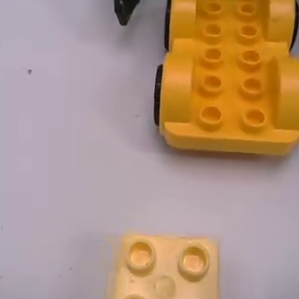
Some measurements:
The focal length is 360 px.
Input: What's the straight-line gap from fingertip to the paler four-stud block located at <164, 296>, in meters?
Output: 0.016
